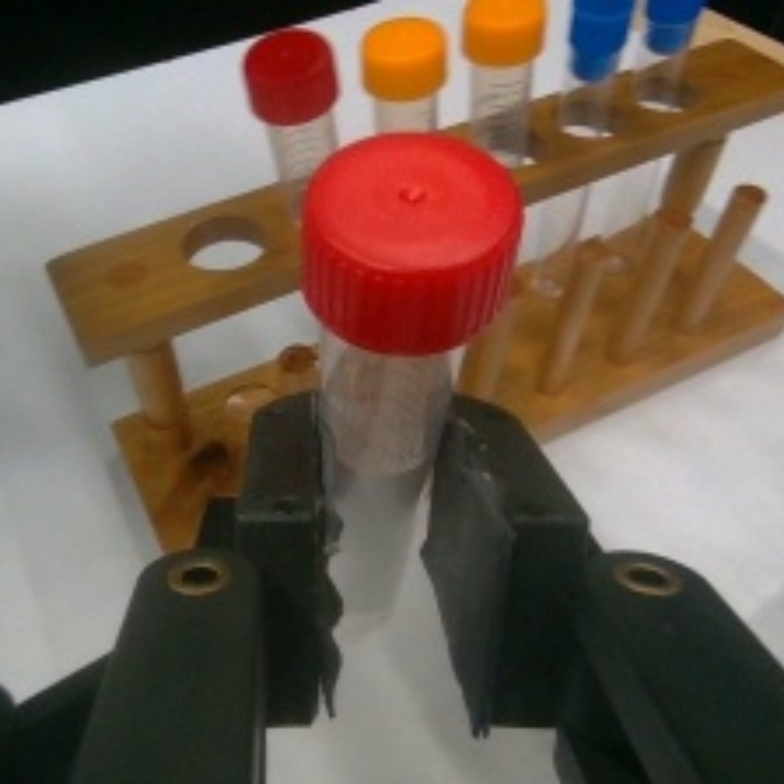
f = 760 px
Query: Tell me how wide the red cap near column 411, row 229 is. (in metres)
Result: 0.016 m.
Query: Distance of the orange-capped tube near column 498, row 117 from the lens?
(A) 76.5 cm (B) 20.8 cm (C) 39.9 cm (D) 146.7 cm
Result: (B)
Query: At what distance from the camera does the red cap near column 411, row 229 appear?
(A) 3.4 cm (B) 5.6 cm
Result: (B)
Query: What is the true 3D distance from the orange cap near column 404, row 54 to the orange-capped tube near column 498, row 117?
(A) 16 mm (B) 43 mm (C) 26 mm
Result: (B)
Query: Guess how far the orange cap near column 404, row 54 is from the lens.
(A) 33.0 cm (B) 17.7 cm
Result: (B)
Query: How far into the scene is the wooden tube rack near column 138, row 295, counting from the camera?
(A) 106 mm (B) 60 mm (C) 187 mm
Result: (C)
